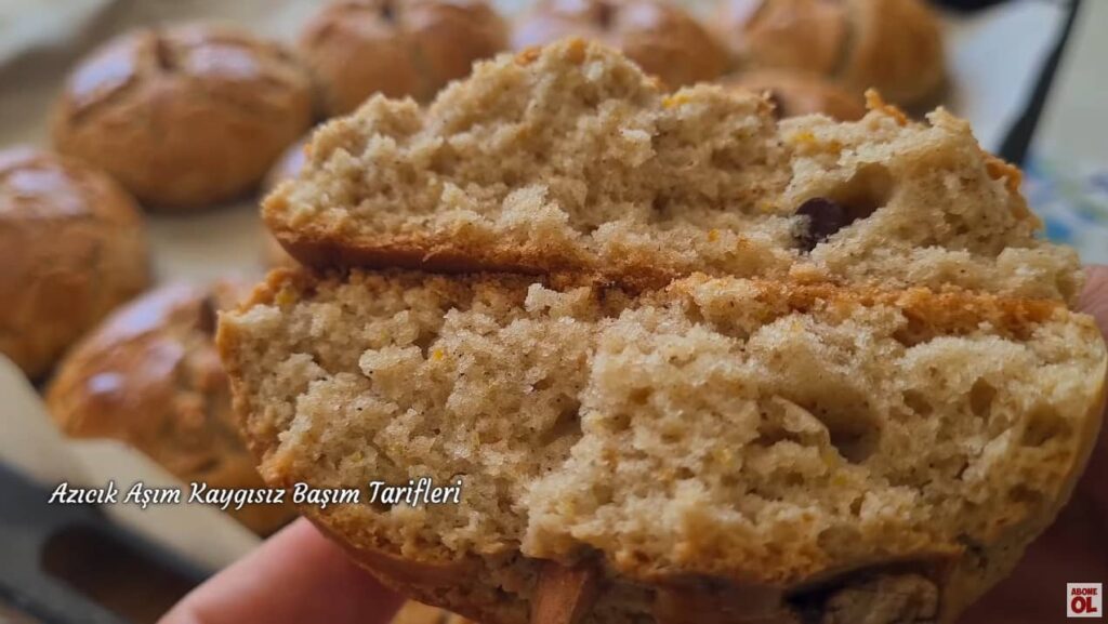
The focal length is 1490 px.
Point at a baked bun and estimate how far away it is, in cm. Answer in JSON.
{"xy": [661, 184], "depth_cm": 17.1}
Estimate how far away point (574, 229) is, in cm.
16.9
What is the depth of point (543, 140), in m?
0.173
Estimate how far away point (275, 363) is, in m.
0.168
